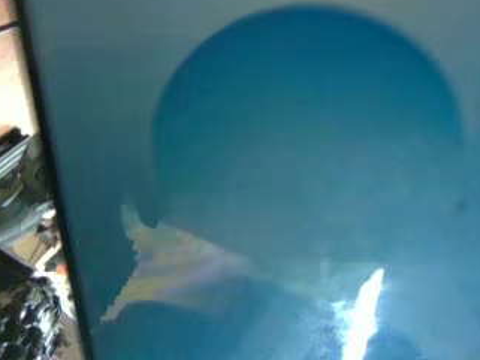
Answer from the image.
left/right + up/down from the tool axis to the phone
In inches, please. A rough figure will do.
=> Right 0 in and up 2 in.
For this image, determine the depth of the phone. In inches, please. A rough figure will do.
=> About 3 in.
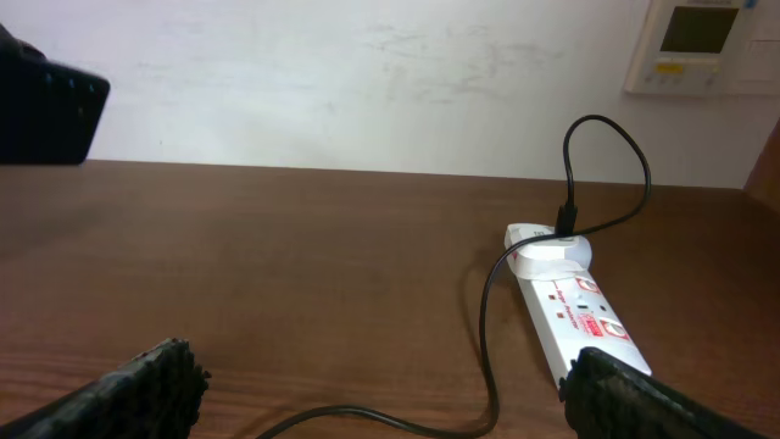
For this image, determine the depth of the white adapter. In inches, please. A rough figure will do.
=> About 12 in.
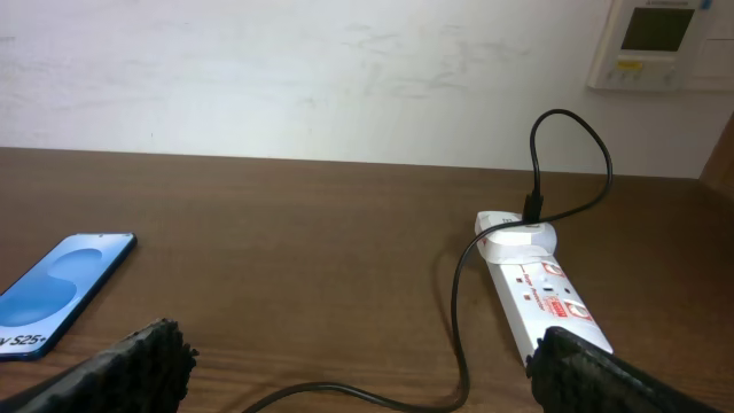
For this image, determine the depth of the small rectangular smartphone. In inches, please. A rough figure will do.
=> About 12 in.
